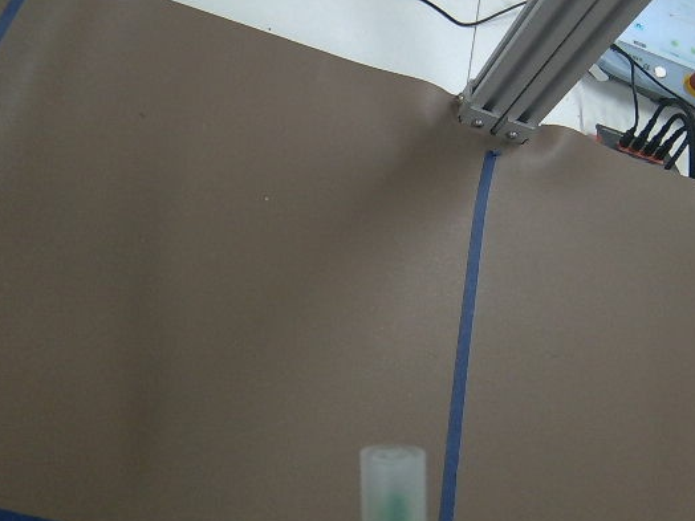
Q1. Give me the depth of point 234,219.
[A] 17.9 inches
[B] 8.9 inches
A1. A

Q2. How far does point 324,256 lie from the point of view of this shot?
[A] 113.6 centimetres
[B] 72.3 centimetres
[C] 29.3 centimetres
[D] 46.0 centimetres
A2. D

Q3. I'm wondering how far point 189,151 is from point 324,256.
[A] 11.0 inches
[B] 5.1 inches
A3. B

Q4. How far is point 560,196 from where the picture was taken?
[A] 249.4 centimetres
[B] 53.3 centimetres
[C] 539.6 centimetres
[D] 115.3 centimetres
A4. B

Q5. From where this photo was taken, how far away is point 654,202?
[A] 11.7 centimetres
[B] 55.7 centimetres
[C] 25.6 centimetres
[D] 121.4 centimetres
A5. B

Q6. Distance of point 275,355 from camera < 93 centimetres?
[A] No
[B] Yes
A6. B

